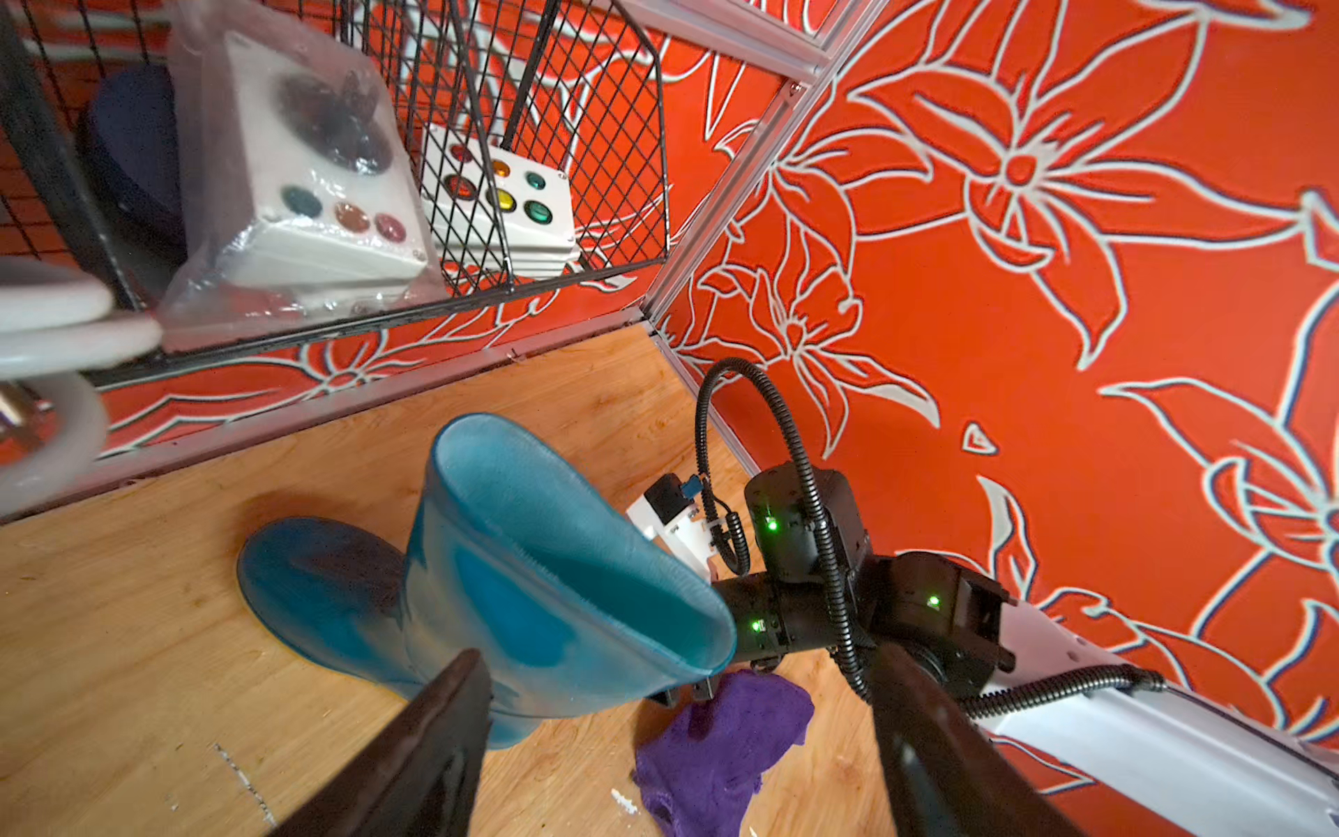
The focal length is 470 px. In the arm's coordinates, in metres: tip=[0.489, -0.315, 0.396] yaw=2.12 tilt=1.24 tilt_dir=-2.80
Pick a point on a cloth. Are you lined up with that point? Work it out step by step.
Cloth: pixel (724, 739)
Where the gripper would land if it went straight down: (413, 795)
Offset right in the image: about 0.238 m
Offset up in the image: about 0.041 m
Image right, in the arm's axes = (cos(yaw), sin(yaw)) = (cos(2.12), sin(2.12)) = (-0.522, 0.853)
Image up, in the arm's axes = (-sin(yaw), cos(yaw)) = (-0.853, -0.522)
Move = offset right * image right + offset up * image up = 0.238 * (-0.522, 0.853) + 0.041 * (-0.853, -0.522) = (-0.159, 0.182) m
Target = tip + move = (0.489, -0.315) + (-0.159, 0.182) = (0.330, -0.133) m
Distance to move = sqrt((-0.159)^2 + 0.182^2) = 0.242 m
Lined up (within 0.02 m)? 0.242 >= 0.02, so no
